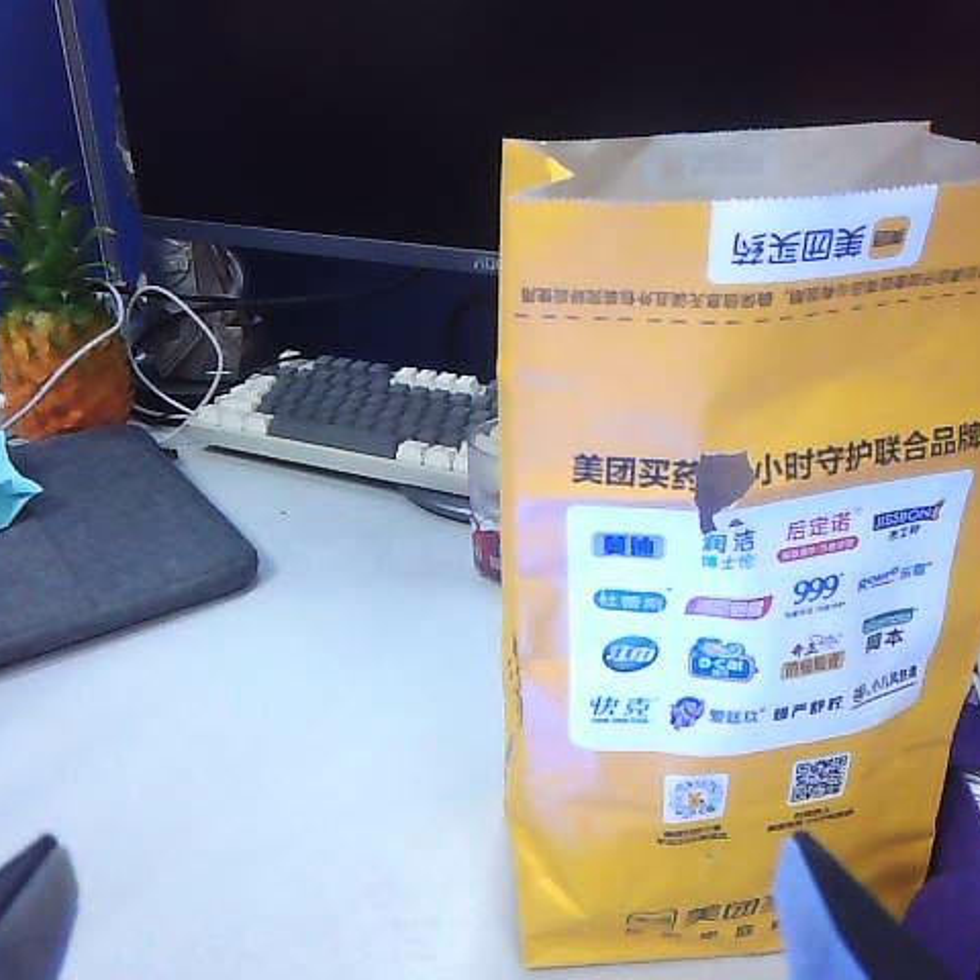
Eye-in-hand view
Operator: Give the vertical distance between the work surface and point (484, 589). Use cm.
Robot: 0.0
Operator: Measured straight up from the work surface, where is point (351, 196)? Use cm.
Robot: 21.1
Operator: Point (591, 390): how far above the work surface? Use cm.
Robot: 23.1
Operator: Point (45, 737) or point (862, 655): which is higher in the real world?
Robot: point (862, 655)
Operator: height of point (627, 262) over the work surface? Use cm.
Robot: 26.4
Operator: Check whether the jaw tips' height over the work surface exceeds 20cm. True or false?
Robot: True.
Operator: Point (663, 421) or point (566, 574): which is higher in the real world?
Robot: point (663, 421)
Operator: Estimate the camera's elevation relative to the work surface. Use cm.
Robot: 31.1
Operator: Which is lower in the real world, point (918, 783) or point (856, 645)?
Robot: point (918, 783)
